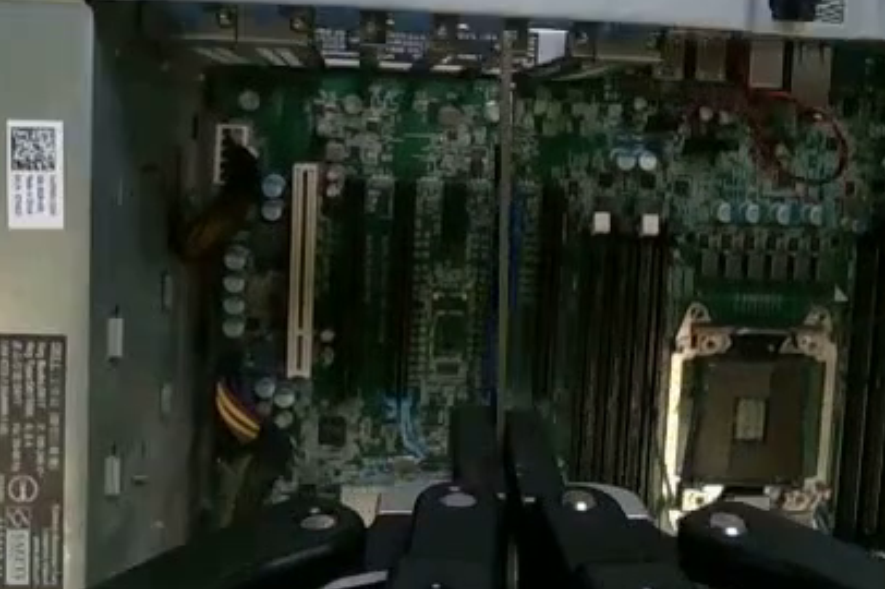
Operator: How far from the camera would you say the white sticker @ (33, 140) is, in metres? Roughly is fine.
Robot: 0.20 m
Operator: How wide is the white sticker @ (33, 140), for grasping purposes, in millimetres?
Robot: 13 mm
